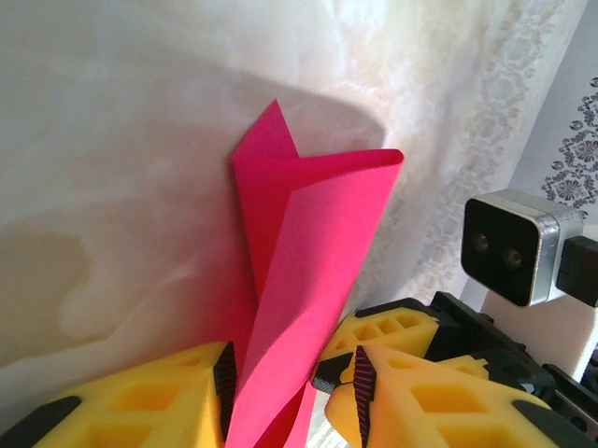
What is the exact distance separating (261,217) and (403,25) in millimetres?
83

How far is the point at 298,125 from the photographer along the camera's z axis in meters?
0.094

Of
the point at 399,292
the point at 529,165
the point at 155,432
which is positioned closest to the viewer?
the point at 155,432

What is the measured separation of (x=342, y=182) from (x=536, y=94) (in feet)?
1.418

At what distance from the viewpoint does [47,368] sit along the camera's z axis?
65 millimetres

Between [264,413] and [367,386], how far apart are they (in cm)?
5.0

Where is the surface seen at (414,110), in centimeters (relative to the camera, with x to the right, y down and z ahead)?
(4.9, -4.7, 14.9)

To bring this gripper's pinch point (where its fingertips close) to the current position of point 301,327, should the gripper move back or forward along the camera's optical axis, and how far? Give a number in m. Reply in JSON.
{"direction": "forward", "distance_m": 0.019}

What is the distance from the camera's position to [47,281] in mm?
59

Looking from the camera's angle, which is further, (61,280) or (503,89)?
(503,89)

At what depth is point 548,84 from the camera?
1.463ft

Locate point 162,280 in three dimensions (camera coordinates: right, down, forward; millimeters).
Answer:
(-28, 11, 78)

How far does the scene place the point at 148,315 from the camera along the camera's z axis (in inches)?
3.10

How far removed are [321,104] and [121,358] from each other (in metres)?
0.078

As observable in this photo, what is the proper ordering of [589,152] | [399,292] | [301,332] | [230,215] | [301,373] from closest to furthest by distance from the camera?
[230,215] < [301,332] < [301,373] < [399,292] < [589,152]

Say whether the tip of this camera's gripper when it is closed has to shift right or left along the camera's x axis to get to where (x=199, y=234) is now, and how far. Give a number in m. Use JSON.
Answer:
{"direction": "left", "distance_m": 0.021}

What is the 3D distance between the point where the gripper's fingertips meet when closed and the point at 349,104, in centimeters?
7.4

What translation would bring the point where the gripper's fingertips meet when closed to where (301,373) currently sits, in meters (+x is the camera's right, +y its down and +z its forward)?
(0.002, 0.021, 0.043)

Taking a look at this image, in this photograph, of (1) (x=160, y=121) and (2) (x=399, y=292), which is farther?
(2) (x=399, y=292)

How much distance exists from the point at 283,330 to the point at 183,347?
1.09 inches

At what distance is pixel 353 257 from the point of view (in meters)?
0.115

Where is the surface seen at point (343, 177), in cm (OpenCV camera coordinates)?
(1.2, -1.1, 8.5)

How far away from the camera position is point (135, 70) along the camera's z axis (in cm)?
5.7

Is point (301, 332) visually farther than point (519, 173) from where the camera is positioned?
No

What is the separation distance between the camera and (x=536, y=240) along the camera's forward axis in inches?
5.59

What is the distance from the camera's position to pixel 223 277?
0.309ft

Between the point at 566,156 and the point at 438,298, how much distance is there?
1.586 feet
